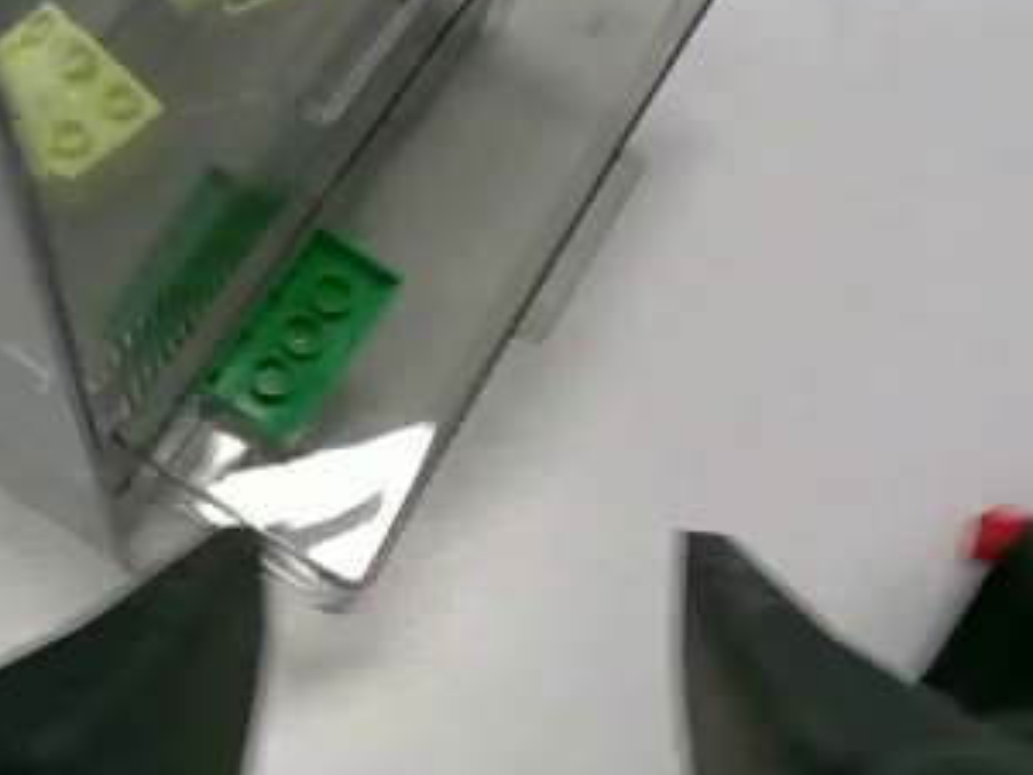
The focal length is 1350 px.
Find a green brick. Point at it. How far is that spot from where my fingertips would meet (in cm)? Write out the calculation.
Where the fingertips would meet: at (468, 559), depth ≈ 14.9 cm
Green brick: at (296, 334), depth ≈ 40.2 cm
Ahead = object depth - fingertip depth = 40.2 - 14.9 = 25.3 cm
Right of the fingertips ≈ -6.0 cm
Down from the fingertips ≈ -3.8 cm
Straight-line distance = √(ahead² + right² + down²) = √(25.3² + (-6.0)² + (-3.8)²) = 26.3 cm
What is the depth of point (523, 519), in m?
0.47
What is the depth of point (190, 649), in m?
0.11
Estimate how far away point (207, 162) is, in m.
0.33
